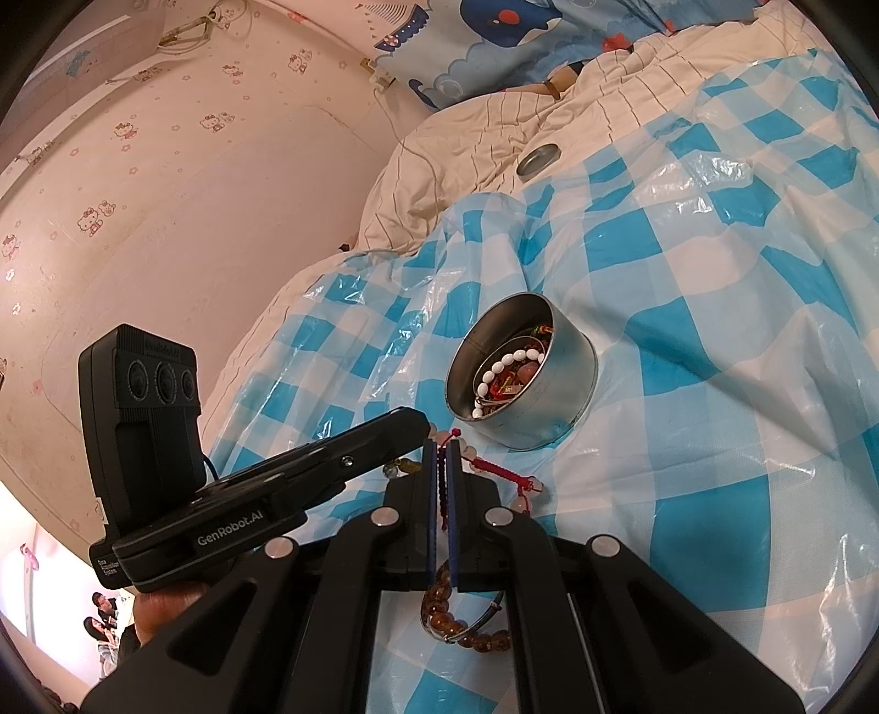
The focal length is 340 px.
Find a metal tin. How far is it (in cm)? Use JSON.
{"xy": [556, 395], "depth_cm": 18.4}
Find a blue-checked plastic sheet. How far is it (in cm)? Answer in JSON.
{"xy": [712, 249], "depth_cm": 14.5}
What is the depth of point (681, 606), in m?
0.041
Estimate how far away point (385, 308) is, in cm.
53.3
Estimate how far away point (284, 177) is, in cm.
84.9
